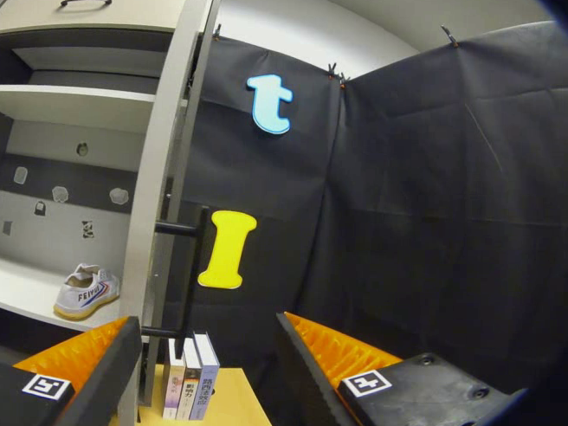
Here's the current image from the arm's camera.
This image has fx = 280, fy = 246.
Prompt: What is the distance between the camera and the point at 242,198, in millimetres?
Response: Approximately 977 mm.

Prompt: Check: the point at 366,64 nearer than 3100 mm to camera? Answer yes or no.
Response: Yes.

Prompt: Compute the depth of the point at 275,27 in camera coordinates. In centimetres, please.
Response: Approximately 108.2 cm.

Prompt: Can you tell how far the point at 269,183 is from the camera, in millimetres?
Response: Approximately 1022 mm.

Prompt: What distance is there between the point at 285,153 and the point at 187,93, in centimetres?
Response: Approximately 68.5 cm.

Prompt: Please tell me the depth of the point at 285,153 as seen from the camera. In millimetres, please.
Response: Approximately 1047 mm.

